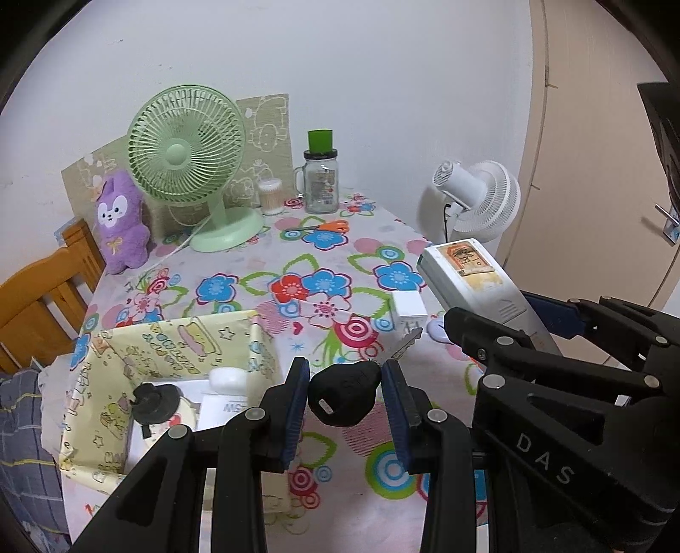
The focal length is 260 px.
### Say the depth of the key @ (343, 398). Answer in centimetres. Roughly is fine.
11 centimetres

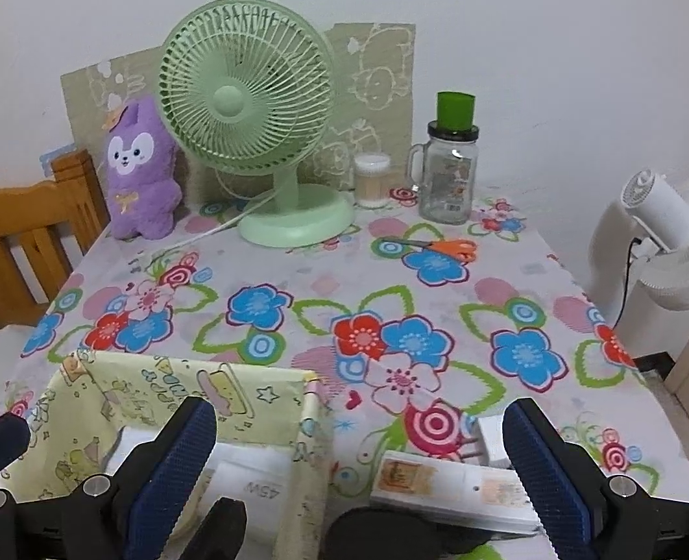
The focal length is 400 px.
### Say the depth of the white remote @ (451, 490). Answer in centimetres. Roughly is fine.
23 centimetres

